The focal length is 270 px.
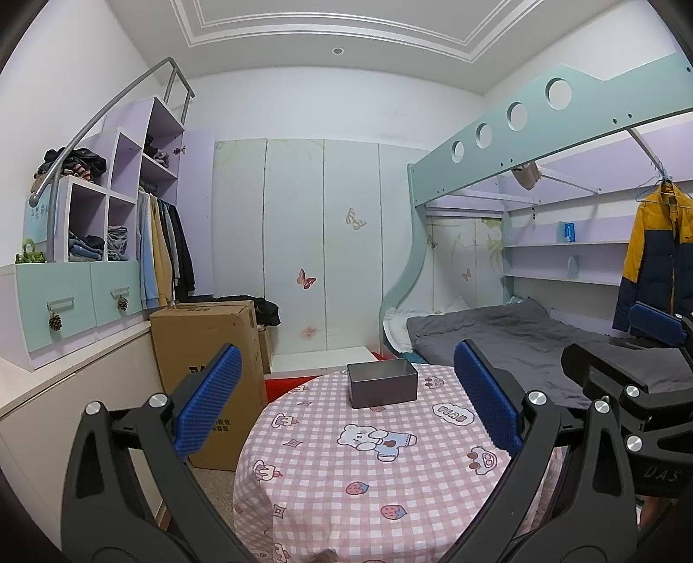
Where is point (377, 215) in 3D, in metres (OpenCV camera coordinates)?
(0.198, -0.348, 1.799)

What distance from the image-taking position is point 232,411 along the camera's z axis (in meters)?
0.948

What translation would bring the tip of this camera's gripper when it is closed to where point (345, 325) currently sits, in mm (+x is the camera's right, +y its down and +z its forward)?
(-16, 354, 1645)

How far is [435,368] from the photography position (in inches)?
26.14

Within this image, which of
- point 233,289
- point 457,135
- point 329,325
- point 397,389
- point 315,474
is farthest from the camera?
point 329,325

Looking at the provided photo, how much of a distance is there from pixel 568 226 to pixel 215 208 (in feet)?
7.656

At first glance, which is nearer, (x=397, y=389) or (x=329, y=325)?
(x=397, y=389)

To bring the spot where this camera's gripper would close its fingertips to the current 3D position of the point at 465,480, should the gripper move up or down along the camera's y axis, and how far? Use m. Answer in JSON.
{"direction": "down", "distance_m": 0.260}

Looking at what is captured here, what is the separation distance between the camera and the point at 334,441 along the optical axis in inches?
15.15

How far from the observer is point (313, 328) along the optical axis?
1.732m

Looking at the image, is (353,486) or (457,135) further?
(457,135)

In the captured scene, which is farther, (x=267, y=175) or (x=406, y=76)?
(x=406, y=76)

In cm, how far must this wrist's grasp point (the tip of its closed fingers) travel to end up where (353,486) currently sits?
30.1

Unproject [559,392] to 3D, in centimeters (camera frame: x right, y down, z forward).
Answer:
(76.5, 45.2, 65.9)

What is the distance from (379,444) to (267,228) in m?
1.507

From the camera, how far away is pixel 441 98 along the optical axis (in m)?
1.938

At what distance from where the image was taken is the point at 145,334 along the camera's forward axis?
33.70 inches

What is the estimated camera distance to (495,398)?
0.071 m

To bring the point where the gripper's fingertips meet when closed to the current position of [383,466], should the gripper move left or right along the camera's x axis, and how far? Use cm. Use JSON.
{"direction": "right", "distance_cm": 5.4}

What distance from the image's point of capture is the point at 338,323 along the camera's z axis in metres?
1.765

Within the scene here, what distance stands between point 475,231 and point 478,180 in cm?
96.6

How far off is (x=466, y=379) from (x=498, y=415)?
2.6 cm

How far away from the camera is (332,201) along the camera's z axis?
5.705 ft

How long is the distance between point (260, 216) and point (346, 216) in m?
0.563

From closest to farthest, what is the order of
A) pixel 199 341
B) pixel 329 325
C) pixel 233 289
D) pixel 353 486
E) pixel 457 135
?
pixel 353 486 < pixel 199 341 < pixel 457 135 < pixel 233 289 < pixel 329 325

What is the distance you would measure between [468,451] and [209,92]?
7.902ft

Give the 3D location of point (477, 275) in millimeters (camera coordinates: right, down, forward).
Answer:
(1032, 65, 1963)
